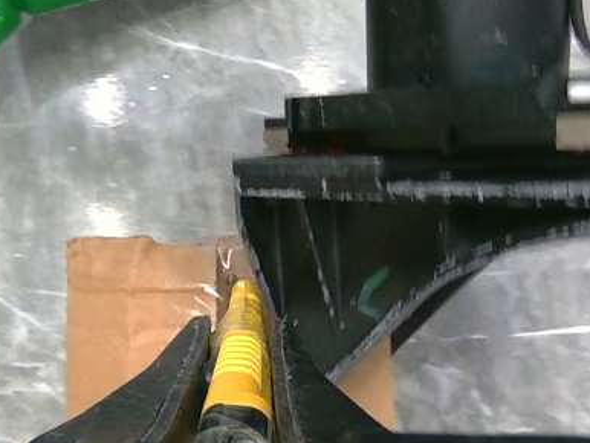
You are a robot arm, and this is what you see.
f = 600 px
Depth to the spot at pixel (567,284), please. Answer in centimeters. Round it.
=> 35
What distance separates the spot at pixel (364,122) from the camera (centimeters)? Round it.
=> 16
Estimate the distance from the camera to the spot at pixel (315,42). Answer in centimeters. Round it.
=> 37
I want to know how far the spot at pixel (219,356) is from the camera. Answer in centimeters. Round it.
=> 12
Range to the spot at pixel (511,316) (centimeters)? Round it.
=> 35
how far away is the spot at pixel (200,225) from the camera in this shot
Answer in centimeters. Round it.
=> 35
